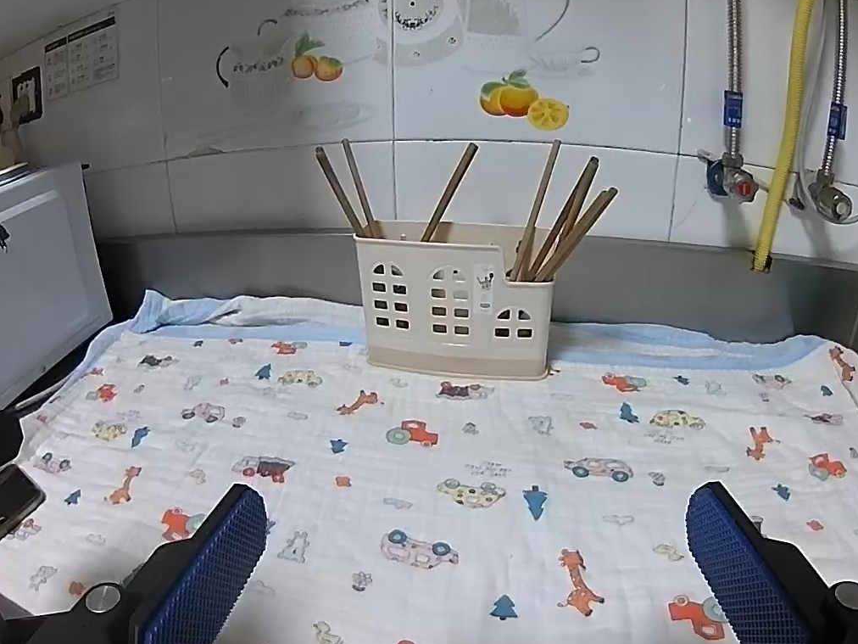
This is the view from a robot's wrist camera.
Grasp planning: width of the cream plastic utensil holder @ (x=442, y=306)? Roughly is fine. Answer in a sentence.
Width-wise, the cream plastic utensil holder @ (x=442, y=306) comes in at 189 mm.
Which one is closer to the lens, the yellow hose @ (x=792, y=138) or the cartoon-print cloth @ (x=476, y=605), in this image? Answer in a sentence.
Checking the yellow hose @ (x=792, y=138) against the cartoon-print cloth @ (x=476, y=605), the one with less depth is the cartoon-print cloth.
